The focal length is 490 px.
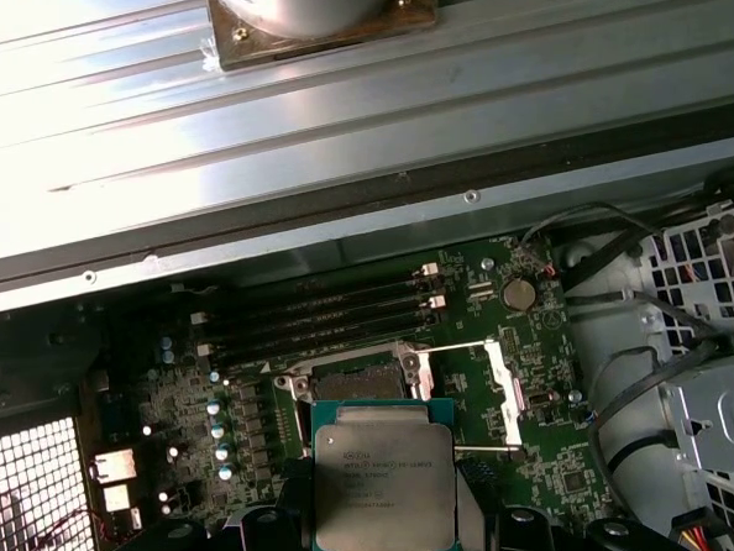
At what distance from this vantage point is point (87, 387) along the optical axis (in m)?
0.288

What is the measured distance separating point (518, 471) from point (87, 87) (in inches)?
13.30

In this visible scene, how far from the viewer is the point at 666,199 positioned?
1.009ft

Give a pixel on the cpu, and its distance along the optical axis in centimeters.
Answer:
(384,486), 14.6 centimeters

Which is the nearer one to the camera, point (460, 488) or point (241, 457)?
point (460, 488)

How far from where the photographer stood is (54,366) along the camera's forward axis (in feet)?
0.768

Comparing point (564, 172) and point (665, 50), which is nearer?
point (564, 172)

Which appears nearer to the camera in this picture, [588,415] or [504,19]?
[504,19]

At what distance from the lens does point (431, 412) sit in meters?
0.154

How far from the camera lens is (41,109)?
0.260m

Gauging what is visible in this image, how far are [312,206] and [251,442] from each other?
0.190 m

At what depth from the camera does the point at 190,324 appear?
12.35 inches

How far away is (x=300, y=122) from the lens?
0.252 m

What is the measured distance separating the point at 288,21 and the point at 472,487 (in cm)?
22.6

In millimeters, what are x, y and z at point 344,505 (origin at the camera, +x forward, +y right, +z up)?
(145, -7, -70)

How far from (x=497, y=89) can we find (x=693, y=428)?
189mm

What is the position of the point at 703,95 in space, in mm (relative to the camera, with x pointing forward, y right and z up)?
(247, 168, 89)

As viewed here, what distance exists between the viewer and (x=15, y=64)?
262mm
